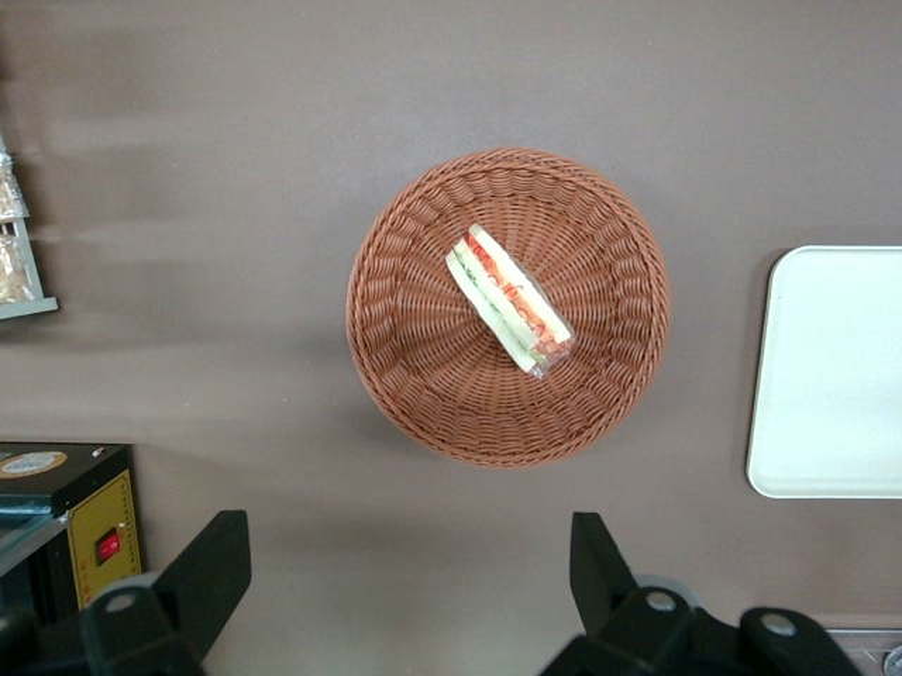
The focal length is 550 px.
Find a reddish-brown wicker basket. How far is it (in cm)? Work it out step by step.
Position in the image: (410, 396)
Endpoints: (394, 421), (621, 194)
Apparent span = sqrt((621 - 394)^2 + (421 - 194)^2) = 321 px
True span: about 29.0 cm
Distance from the camera = focal length * true span / apparent span = 550 * 29.0 / 321 = 49.7 cm
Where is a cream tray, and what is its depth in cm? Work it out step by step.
Position in the image: (832, 369)
Endpoints: (823, 245), (823, 497)
Apparent span = 497 - 245 = 252 px
True span: about 26.9 cm
Distance from the camera = focal length * true span / apparent span = 550 * 26.9 / 252 = 58.7 cm
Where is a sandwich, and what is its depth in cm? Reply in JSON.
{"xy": [510, 299], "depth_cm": 45.4}
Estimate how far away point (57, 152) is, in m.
0.525
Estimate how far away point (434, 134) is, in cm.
51.6
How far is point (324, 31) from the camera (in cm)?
50.0
